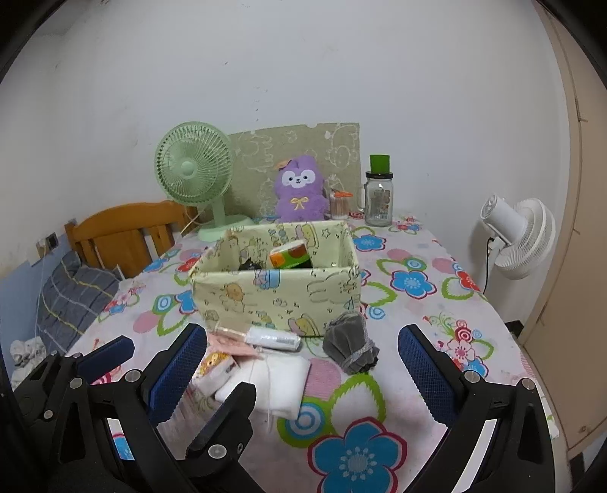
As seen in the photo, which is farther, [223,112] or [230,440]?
[223,112]

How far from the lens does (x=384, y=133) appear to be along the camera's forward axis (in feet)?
1.986

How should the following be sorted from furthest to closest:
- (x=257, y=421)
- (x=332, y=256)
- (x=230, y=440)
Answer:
(x=332, y=256) > (x=257, y=421) > (x=230, y=440)

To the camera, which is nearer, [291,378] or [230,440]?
[230,440]

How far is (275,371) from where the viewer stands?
217 millimetres

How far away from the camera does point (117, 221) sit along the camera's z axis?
2.545 feet

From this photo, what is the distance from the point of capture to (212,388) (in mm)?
198

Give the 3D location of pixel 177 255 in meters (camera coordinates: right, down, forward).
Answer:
(-0.323, -0.012, 0.549)

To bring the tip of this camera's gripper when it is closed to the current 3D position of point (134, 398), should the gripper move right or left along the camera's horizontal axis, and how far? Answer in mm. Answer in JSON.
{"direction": "left", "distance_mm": 58}

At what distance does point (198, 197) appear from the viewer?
533mm

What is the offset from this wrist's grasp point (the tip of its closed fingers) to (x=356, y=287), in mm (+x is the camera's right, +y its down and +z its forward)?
(57, -8, 112)

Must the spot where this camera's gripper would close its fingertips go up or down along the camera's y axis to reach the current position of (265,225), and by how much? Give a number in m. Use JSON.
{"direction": "up", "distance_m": 0.092}

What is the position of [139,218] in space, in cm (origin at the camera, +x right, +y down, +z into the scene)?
(-65.1, -16.6, 76.5)

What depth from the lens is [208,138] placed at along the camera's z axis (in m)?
0.455

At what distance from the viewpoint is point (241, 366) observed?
0.227m

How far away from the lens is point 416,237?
52.2cm

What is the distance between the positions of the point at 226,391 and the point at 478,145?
0.939m

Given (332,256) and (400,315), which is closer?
(400,315)

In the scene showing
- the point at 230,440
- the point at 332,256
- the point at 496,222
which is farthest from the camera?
the point at 496,222

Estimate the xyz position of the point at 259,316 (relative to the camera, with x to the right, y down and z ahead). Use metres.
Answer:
(-0.050, 0.067, 0.266)

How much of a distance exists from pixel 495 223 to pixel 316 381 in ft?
2.291

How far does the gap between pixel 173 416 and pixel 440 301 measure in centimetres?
39.0

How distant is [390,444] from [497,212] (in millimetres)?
691

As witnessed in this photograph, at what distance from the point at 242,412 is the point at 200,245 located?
579 millimetres

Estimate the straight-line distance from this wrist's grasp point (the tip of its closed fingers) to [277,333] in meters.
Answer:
0.138

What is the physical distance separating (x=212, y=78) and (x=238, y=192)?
0.416 m

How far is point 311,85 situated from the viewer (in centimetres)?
55.5
